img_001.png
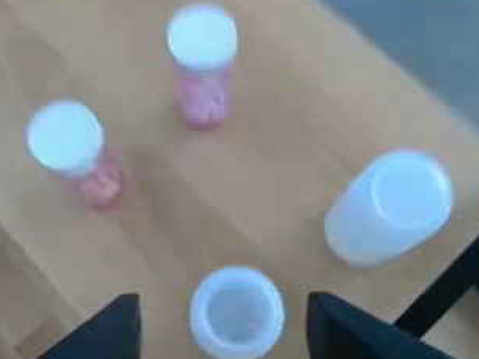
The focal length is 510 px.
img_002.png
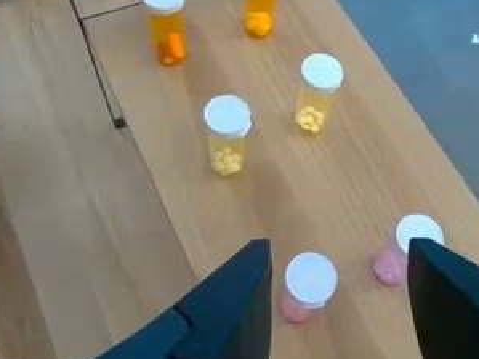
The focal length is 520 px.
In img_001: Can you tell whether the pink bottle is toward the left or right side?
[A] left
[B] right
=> [A]
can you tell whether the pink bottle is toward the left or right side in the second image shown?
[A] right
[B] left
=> [A]
